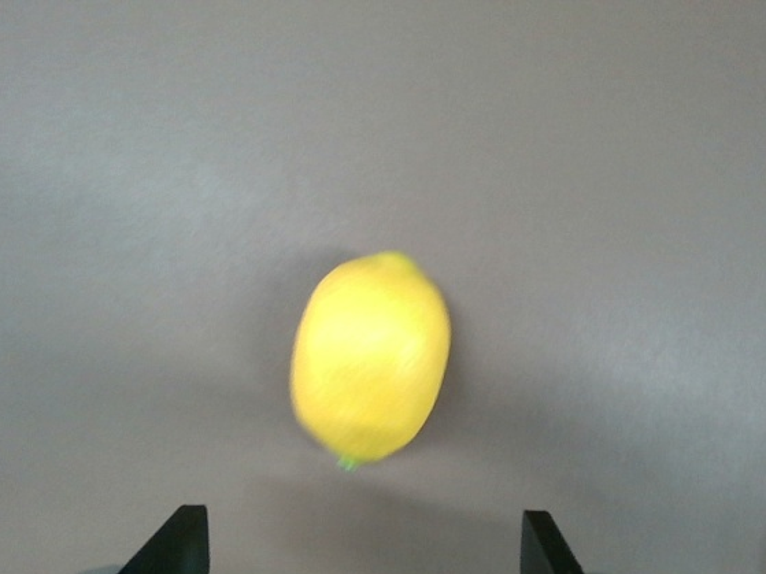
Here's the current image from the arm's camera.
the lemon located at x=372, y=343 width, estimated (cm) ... 6
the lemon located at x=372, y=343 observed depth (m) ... 0.19
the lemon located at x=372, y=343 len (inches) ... 3
